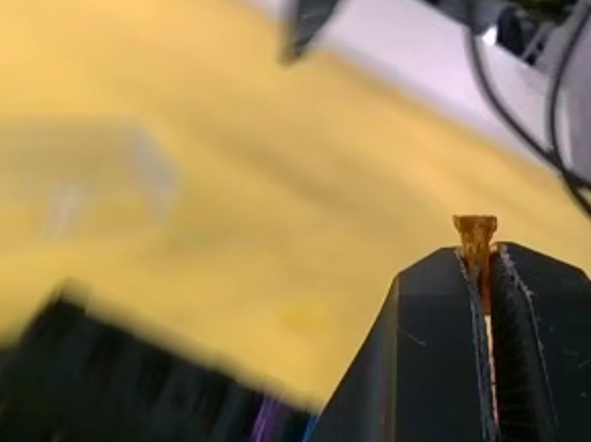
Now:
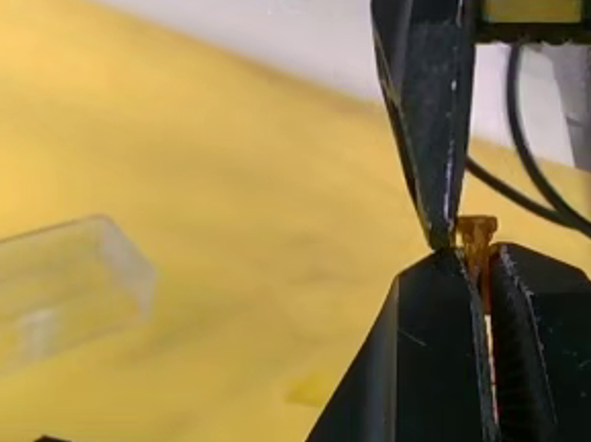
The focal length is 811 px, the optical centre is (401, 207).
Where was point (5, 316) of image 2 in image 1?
[34, 196]
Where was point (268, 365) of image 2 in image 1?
[267, 289]
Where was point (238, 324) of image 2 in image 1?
[244, 249]
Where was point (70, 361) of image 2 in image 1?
[87, 248]
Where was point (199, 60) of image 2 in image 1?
[239, 17]
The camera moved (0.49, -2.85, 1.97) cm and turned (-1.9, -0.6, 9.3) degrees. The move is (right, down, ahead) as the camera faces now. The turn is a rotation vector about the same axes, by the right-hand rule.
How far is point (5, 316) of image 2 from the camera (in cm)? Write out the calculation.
In image 1: (34, 196)
Lens distortion: small
Without the rotation = (34, 196) rotated by (1.9, 0.6, -9.3) degrees = (45, 228)
Shift in y = 228 - 316 = -88 px
Pixels from centre = 228 - 207 = 21 px
Depth = (focal length * move down - pixels from centre * move ahead) / shift = (811 * (-2.85) - 21 * 1.97) / (-88) = (-2311.35 - 41.37) / (-88) = -2352.72 / (-88) = 26.7 cm
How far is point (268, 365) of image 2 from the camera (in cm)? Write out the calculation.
In image 1: (267, 289)
Lens distortion: small
Without the rotation = (267, 289) rotated by (1.9, 0.6, -9.3) degrees = (289, 282)
Shift in y = 282 - 365 = -83 px
Pixels from centre = 282 - 207 = 75 px
Depth = (focal length * move down - pixels from centre * move ahead) / shift = (811 * (-2.85) - 75 * 1.97) / (-83) = (-2311.35 - 147.75) / (-83) = -2459.1 / (-83) = 29.6 cm
